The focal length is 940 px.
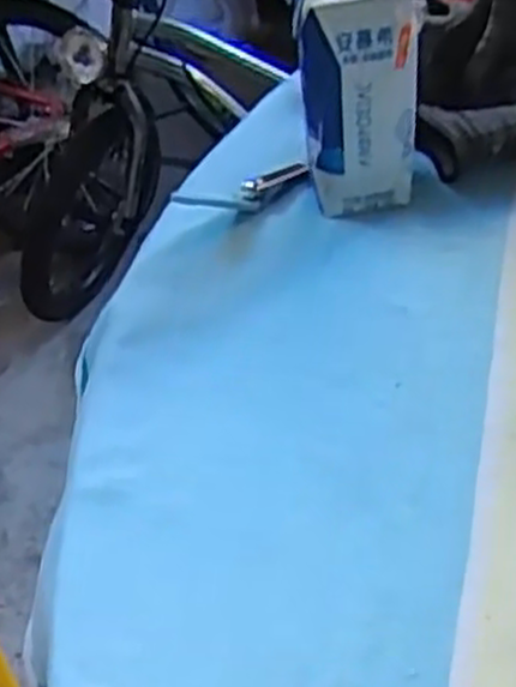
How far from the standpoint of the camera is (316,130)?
0.47 metres

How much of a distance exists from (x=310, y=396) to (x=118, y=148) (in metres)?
1.44

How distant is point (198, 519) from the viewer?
13.27 inches

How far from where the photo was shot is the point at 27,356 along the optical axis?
1.77 m

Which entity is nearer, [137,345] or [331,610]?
[331,610]

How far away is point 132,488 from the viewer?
0.35 m

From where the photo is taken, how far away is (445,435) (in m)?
0.36

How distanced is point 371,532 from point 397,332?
0.346 ft

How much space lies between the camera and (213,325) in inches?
16.75

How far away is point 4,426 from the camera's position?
1625 mm

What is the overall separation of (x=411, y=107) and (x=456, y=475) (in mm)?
188

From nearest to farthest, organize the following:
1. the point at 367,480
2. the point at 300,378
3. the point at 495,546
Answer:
the point at 495,546, the point at 367,480, the point at 300,378

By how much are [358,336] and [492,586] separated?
138 mm

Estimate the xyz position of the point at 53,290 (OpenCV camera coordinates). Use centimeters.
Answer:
(-39.3, -9.6, 184.9)

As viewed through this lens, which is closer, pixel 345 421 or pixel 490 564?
pixel 490 564

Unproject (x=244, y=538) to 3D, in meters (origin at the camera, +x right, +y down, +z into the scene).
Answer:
(-0.005, 0.070, 0.331)

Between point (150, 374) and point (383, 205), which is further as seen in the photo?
point (383, 205)

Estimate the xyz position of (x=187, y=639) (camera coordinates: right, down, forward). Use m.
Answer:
(-0.023, 0.097, 0.298)

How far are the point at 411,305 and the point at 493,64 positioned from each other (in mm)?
159

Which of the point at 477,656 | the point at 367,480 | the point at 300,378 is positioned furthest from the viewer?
the point at 300,378

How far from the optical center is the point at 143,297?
1.458 feet

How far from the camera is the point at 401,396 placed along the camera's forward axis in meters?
0.38

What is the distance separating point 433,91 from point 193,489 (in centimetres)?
28.2
